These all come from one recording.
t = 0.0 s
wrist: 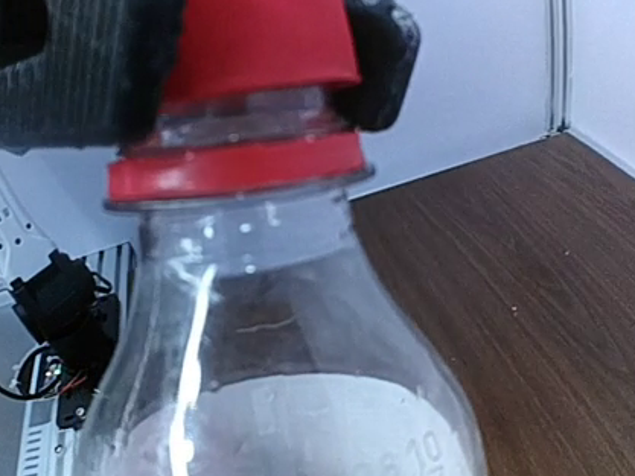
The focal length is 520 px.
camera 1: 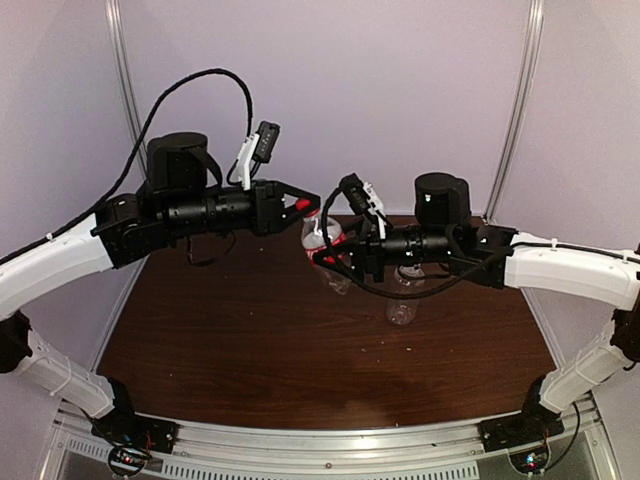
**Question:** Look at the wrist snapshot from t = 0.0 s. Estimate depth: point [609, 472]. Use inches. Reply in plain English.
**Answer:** The depth of point [609, 472] is 13.6 inches.

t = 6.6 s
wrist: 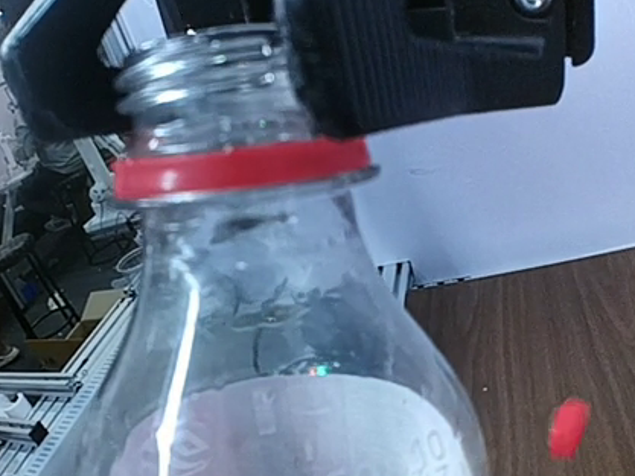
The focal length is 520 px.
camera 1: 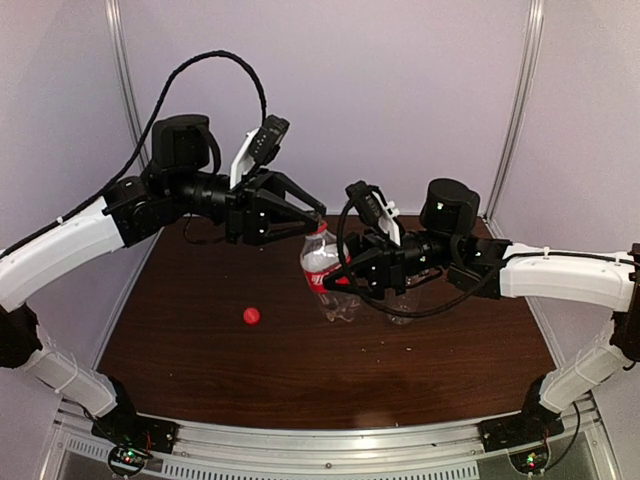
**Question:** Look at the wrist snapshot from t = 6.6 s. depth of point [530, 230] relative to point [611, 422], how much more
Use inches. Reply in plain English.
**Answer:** Compared with point [611, 422], point [530, 230] is farther from the lens by 10.6 inches.

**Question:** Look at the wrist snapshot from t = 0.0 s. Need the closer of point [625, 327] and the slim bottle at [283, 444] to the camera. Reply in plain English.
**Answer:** Of point [625, 327] and the slim bottle at [283, 444], the one in front from the camera's view is the slim bottle at [283, 444].

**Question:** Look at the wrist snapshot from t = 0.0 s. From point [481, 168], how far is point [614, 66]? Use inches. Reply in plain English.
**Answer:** The direct distance between point [481, 168] and point [614, 66] works out to 10.0 inches.

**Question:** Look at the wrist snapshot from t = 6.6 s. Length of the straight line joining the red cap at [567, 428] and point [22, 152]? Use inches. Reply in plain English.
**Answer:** A string stretched from the red cap at [567, 428] to point [22, 152] would measure 147.7 inches.

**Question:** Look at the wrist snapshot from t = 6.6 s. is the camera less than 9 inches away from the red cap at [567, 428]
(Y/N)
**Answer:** N.

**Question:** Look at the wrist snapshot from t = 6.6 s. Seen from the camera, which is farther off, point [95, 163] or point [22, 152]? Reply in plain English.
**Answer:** Looking at point [95, 163] and point [22, 152], the one further back is point [22, 152].

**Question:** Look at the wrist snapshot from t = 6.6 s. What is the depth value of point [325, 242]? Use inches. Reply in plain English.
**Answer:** The camera is separated from point [325, 242] by 2.5 inches.

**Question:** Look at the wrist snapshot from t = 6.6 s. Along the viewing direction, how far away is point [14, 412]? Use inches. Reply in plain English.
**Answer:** From the lens, point [14, 412] is about 27.7 inches away.

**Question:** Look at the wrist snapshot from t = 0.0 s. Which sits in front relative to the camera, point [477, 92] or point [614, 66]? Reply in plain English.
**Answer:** Of the two, point [477, 92] and point [614, 66], the one nearest the camera is point [614, 66].

